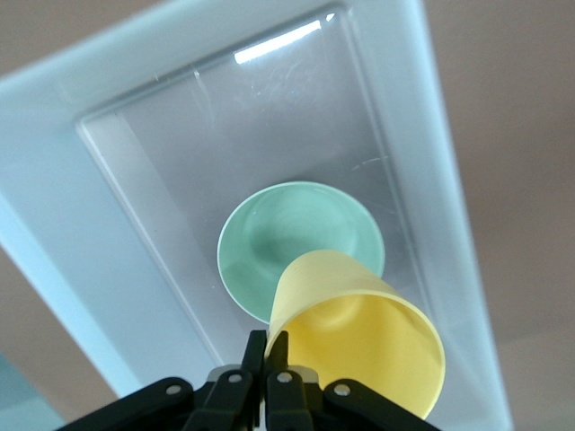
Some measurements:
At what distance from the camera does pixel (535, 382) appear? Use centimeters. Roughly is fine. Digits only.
35

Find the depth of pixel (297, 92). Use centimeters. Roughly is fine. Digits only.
25

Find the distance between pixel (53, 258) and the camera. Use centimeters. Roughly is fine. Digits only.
24

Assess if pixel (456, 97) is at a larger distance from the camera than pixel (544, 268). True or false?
False.

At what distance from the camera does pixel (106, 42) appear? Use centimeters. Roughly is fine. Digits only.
24

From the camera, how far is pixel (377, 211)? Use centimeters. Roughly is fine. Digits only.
28

